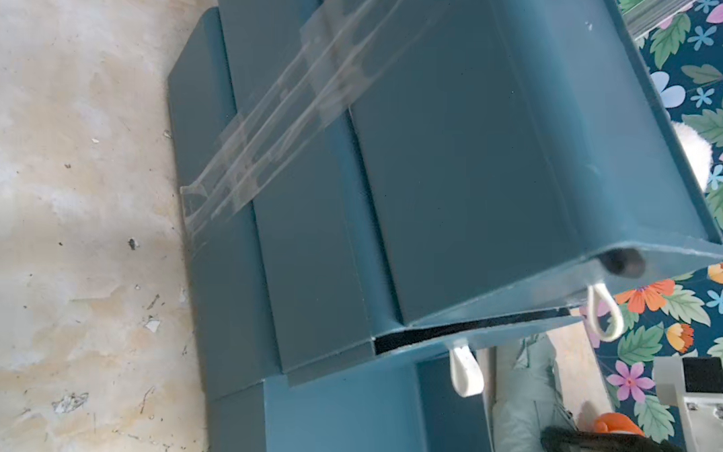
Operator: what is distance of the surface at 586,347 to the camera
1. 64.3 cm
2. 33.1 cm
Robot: 1.
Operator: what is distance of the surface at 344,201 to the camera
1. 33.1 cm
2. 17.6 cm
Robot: 2.
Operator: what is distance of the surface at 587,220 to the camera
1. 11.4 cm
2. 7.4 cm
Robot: 1.
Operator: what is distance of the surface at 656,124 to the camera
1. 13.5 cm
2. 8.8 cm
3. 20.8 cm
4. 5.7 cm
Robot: 3.
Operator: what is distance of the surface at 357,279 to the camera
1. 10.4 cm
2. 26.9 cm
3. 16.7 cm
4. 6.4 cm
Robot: 3.
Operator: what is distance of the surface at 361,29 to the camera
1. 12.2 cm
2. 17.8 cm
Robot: 2.
